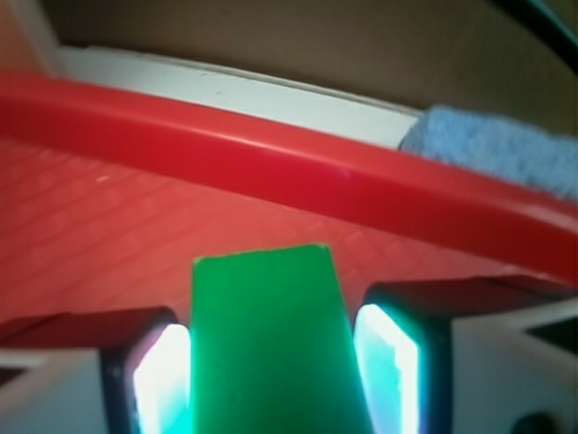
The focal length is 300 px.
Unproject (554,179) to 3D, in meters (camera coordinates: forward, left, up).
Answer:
(0.091, -0.084, 0.012)

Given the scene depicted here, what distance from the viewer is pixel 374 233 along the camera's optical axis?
88mm

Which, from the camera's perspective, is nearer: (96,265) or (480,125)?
(96,265)

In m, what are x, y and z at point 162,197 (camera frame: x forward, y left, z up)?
(0.086, 0.037, 0.006)

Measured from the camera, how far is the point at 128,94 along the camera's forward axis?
3.20 inches

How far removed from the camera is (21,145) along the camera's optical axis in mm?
88

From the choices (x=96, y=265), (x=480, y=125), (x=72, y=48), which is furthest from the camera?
(x=72, y=48)

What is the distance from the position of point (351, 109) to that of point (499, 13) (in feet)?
0.182

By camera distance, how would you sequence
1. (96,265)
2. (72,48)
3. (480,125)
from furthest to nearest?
(72,48), (480,125), (96,265)

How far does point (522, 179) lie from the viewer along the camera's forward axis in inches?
3.48

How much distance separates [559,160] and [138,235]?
134mm

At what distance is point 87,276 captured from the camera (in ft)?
0.242

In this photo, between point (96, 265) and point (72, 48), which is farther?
point (72, 48)

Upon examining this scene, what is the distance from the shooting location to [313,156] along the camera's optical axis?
0.258ft

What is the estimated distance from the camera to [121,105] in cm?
8.0

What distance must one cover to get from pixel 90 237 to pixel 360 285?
0.075 m

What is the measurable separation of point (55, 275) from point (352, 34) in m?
0.118

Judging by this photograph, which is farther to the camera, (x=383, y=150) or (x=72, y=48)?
(x=72, y=48)

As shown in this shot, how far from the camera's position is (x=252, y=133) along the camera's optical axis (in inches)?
3.13

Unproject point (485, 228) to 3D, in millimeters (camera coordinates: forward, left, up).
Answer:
(83, -54, -3)

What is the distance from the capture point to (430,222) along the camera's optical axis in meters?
0.084

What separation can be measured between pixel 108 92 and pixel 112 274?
0.168ft

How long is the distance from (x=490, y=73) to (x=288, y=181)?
85mm
